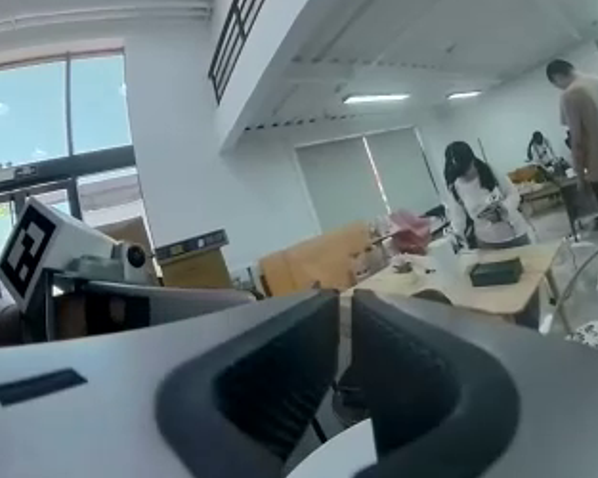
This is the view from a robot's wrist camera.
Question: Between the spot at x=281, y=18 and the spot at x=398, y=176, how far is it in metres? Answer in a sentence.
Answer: Measured point to point, the spot at x=398, y=176 and the spot at x=281, y=18 are 4.25 m apart.

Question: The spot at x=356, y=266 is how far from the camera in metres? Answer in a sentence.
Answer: Along the camera's viewing axis, the spot at x=356, y=266 is 4.40 m out.

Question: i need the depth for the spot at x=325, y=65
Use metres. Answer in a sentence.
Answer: Looking through the camera, the spot at x=325, y=65 is about 2.63 m away.

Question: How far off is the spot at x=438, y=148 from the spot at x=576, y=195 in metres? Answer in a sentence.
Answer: The spot at x=438, y=148 lies at a distance from the spot at x=576, y=195 of about 3.47 m.

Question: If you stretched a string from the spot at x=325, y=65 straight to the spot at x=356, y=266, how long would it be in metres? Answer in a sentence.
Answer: The distance separating the spot at x=325, y=65 and the spot at x=356, y=266 is roughly 2.91 m.

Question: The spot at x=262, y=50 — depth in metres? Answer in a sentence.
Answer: Seen from the camera, the spot at x=262, y=50 lies at a depth of 1.99 m.

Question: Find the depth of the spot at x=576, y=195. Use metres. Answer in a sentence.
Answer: As far as I can tell, the spot at x=576, y=195 is 2.26 m from the camera.

